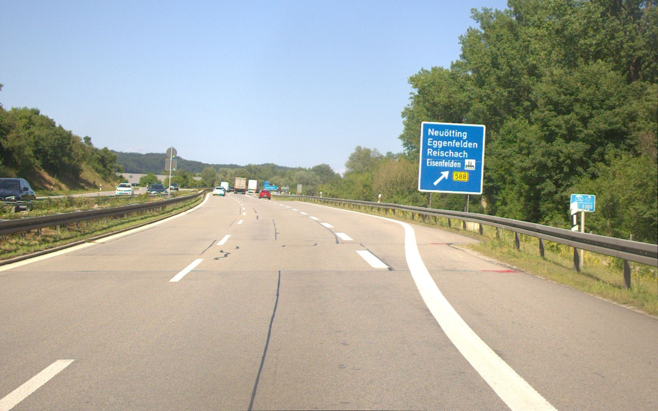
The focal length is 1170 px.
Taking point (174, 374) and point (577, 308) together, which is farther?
point (577, 308)

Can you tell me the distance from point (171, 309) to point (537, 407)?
24.4 feet

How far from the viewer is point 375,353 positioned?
1105 centimetres

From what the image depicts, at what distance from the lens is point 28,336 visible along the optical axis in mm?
12175

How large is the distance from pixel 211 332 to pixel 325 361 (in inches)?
96.0

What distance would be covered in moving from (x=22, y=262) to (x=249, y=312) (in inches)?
413

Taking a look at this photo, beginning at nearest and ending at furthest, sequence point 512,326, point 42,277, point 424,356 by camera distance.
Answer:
point 424,356, point 512,326, point 42,277

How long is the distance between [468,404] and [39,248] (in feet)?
64.1

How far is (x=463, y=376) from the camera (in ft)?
31.6

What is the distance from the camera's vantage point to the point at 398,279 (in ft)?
63.5

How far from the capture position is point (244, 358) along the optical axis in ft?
34.8

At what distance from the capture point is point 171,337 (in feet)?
39.6

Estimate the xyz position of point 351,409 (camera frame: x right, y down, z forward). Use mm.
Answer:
(168, 1427, 8103)

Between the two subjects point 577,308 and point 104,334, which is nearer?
point 104,334

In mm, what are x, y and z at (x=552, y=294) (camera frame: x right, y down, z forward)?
(3263, 1337, 16941)

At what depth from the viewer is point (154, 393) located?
8818mm

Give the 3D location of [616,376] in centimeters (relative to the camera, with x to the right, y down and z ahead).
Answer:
(236, 142, 960)

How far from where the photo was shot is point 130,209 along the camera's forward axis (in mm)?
43878

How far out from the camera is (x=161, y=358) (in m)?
10.6

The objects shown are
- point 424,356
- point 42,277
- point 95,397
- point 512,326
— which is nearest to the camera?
point 95,397

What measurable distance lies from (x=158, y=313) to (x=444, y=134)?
5021 cm

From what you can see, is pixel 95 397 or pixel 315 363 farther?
pixel 315 363

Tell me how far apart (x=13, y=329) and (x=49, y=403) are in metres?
4.70
